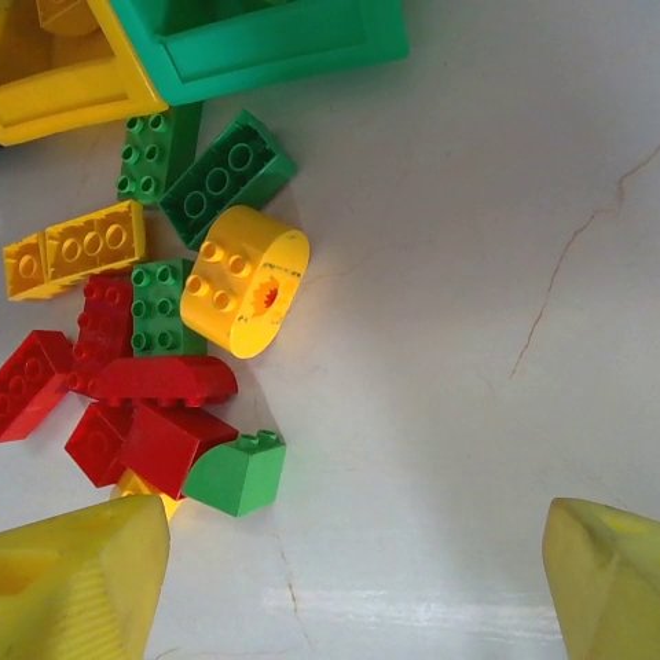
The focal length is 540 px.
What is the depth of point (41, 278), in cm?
30.4
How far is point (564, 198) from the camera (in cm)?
21.5
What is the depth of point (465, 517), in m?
0.22
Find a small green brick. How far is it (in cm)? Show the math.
Location: (234, 477)
Opposite edges: (191, 498), (283, 457)
Span in pixels = √((283 − 191)² + (498 − 457)²) = 101 px
True span ≈ 4.4 cm
Depth = focal length × true span ÷ span in pixels = 540 × 4.4 ÷ 101 = 23.5 cm
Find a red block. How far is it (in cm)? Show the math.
Location: (29, 385)
Opposite edges: (3, 366), (53, 409)
Span in pixels = √((53 − 3)² + (409 − 366)²) = 66 px
True span ≈ 3.7 cm
Depth = focal length × true span ÷ span in pixels = 540 × 3.7 ÷ 66 = 30.3 cm
